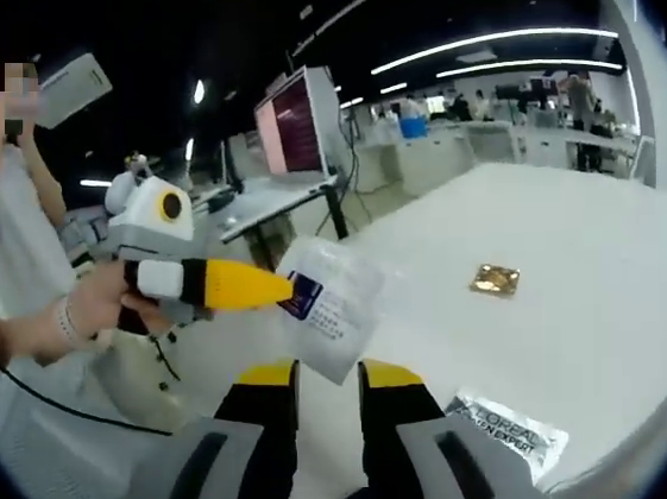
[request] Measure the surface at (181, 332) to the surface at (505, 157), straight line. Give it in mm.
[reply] 2015 mm
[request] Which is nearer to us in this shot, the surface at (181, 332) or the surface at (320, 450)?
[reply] the surface at (320, 450)
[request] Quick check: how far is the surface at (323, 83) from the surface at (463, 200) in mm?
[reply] 4558 mm
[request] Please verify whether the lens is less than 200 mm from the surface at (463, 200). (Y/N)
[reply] N
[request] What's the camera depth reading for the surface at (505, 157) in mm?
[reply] 1422 mm
